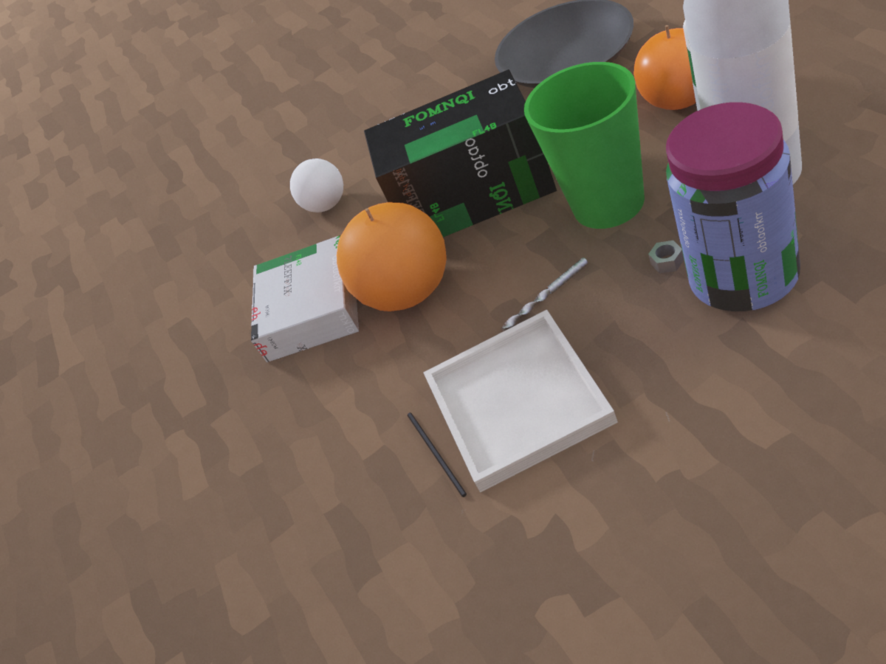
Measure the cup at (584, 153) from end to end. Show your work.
Real size ≈ 11.3 cm
Edge pixels: (577, 64), (590, 227)
Size in pixels = √((590 − 577)² + (227 − 64)²) = 164 px
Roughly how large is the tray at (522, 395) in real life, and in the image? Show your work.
Real size ≈ 9.2 cm
Edge pixels: (451, 432), (583, 365)
Size in pixels = √((583 − 451)² + (432 − 365)²) = 148 px
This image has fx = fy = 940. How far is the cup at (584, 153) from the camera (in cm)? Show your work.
Distance from the camera = focal length × real size / size in pixels = 940 × 11.3 / 164 = 64.8 cm
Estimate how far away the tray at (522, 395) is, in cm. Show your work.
Distance from the camera = focal length × real size / size in pixels = 940 × 9.2 / 148 = 58.4 cm
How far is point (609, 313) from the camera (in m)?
0.617
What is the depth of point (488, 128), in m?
0.669
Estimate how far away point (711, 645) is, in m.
0.454
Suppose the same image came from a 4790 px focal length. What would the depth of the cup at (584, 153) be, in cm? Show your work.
Distance from the camera = focal length × real size / size in pixels = 4790 × 11.3 / 164 = 330.0 cm
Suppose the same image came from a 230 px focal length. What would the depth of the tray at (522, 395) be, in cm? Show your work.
Distance from the camera = focal length × real size / size in pixels = 230 × 9.2 / 148 = 14.3 cm
